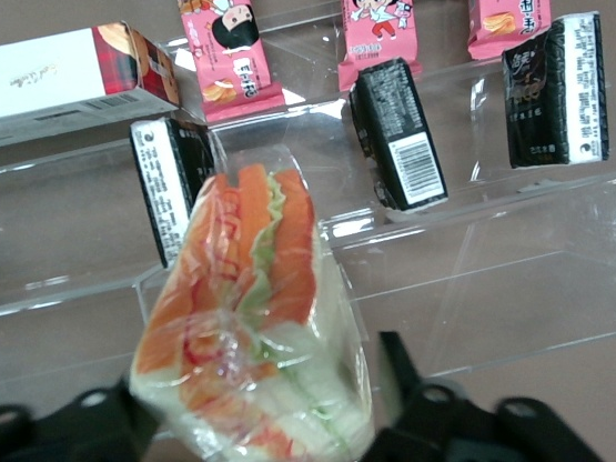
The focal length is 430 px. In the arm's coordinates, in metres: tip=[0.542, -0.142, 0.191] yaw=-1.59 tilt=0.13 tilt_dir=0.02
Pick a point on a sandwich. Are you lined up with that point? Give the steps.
Sandwich: at (241, 305)
Going straight down, the gripper lands at: (281, 343)
Error right in the image ≈ -0.006 m
Error up in the image ≈ 0.025 m
Image right, in the arm's axes = (cos(yaw), sin(yaw)) = (cos(-1.59), sin(-1.59)) = (-0.019, -1.000)
Image up, in the arm's axes = (-sin(yaw), cos(yaw)) = (1.000, -0.019)
Move = error right × image right + error up × image up = -0.006 × (-0.019, -1.000) + 0.025 × (1.000, -0.019) = (0.025, 0.006) m
Target = tip + move = (0.542, -0.142) + (0.025, 0.006) = (0.567, -0.136) m
Length of the move = √(0.025² + 0.006²) = 0.026 m
Lined up (within 0.02 m)? 0.026 ≥ 0.02, so no
